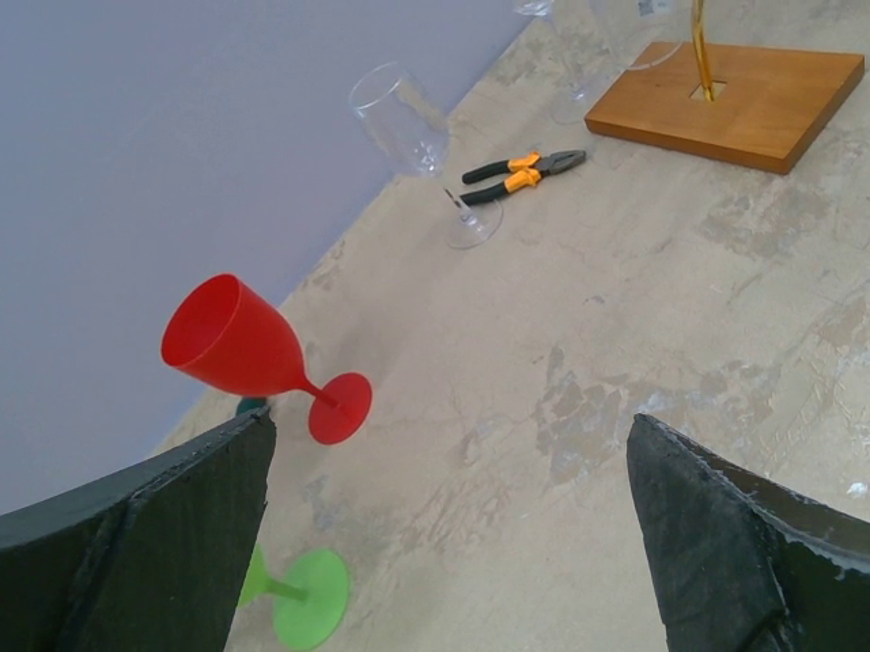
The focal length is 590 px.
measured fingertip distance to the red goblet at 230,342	32.4 cm
